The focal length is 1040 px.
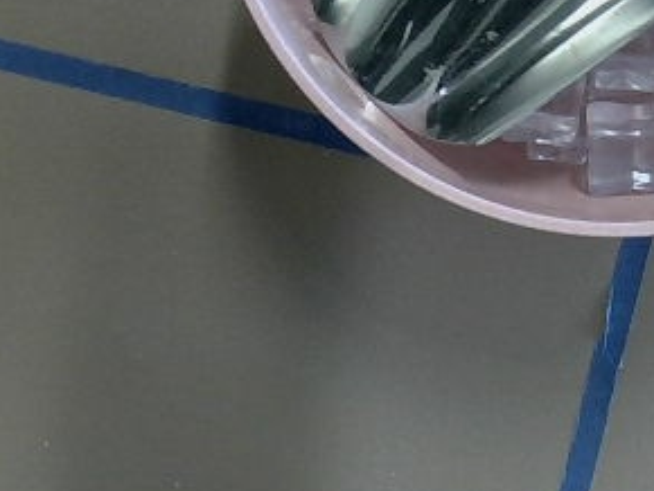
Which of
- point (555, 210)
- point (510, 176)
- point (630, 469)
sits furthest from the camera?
point (630, 469)

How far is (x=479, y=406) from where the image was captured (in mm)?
348

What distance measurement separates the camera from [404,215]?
0.351 metres

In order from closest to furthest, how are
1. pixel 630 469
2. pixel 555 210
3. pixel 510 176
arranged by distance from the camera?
pixel 555 210 < pixel 510 176 < pixel 630 469

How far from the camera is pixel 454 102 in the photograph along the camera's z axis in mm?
291

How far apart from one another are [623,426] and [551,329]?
4.1cm

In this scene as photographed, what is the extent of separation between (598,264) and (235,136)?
129 mm

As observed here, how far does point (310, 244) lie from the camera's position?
0.355 m

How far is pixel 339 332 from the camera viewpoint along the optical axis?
13.91 inches

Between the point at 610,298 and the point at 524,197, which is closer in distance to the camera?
the point at 524,197

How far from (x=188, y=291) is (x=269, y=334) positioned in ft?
0.101

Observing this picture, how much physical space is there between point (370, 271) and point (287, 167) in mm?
45

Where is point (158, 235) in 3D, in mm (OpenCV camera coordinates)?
(-56, -3, 360)

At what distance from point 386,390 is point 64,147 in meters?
0.135

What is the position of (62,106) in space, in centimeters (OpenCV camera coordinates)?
(-8.7, -4.6, 36.4)

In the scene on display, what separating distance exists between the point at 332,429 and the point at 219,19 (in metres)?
0.142

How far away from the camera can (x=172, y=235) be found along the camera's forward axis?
14.16 inches

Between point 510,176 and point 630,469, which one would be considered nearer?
point 510,176

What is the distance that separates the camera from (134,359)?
1.184ft

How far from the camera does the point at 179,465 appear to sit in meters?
0.359

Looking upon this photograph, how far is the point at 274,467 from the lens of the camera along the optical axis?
0.355 m

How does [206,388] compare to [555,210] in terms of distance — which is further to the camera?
[206,388]

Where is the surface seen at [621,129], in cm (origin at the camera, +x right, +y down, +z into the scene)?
(8.6, -3.4, 29.9)
